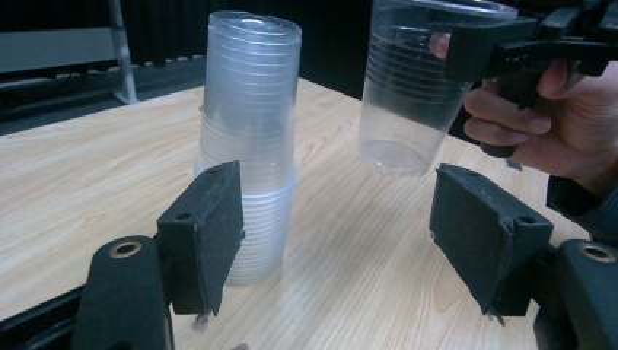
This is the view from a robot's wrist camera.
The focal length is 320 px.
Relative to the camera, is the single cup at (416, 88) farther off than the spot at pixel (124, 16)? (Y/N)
N.
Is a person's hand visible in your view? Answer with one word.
Yes
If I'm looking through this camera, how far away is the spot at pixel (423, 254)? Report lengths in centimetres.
Roughly 30.6 cm.
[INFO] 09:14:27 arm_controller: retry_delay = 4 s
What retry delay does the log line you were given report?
The log line reports a retry delay of 4 s.
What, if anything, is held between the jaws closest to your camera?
Nothing, they are open
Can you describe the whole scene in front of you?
A stack of clear plastic cups stands on a light wood-grain table, between the dark jaws at the near edge of the view. On the right, a person's hand holds a black gripping device near more clear plastic cups above the table. The background is dark, with a grey panel on a stand at the upper left.
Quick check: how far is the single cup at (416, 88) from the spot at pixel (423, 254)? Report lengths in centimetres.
Roughly 19.6 cm.
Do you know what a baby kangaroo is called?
A joey
